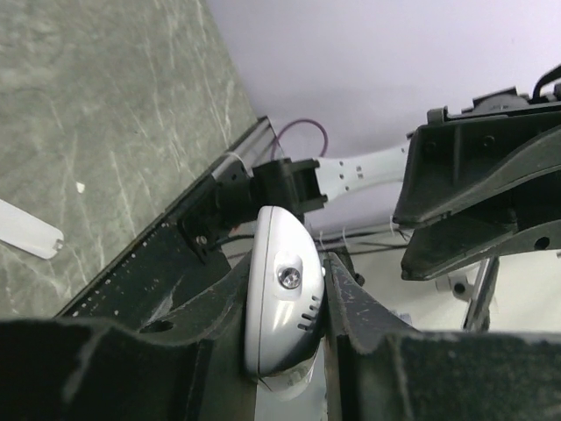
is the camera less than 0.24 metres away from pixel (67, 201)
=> no
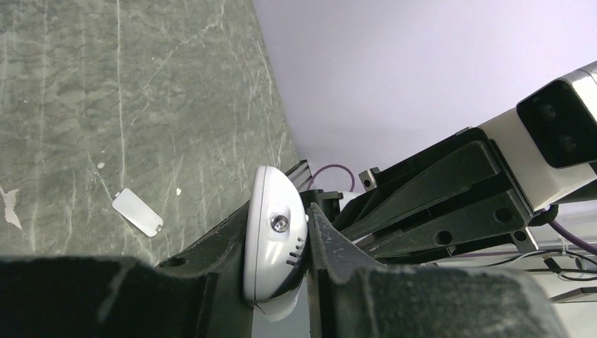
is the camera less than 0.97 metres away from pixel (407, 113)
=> yes
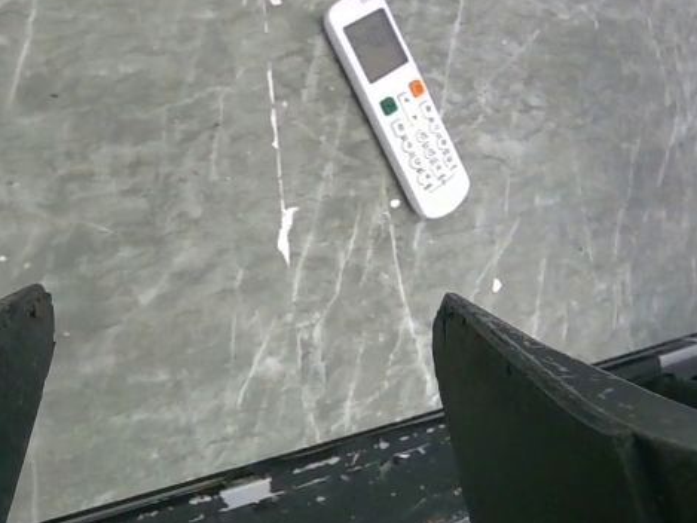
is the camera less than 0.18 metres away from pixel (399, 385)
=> no
